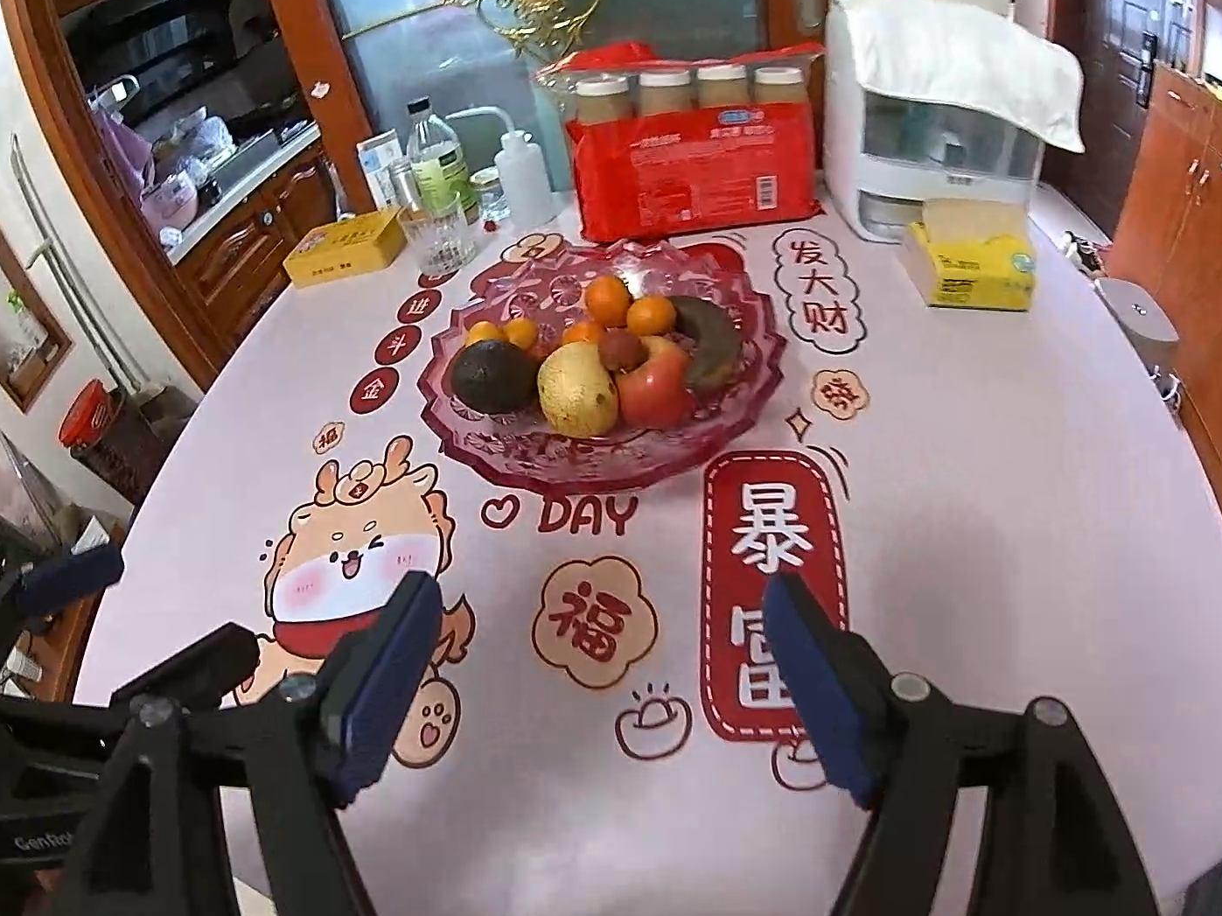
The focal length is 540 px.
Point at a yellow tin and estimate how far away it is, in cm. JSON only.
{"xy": [347, 246], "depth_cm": 65.0}
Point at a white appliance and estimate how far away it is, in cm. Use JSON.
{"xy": [933, 123], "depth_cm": 41.3}
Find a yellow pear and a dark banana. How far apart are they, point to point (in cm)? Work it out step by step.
Yellow pear: pixel (575, 390), depth ≈ 37.2 cm
Dark banana: pixel (715, 346), depth ≈ 37.3 cm
Offset in the image plane ≈ 10.5 cm
Depth offset = 37.3 - 37.2 = 0.1 cm
Distance = sqrt(offset in the image plane^2 + depth offset^2) = sqrt(10.5^2 + 0.1^2) = 10.5 cm
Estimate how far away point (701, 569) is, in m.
0.34
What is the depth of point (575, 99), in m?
0.49
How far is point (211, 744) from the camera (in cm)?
6.4
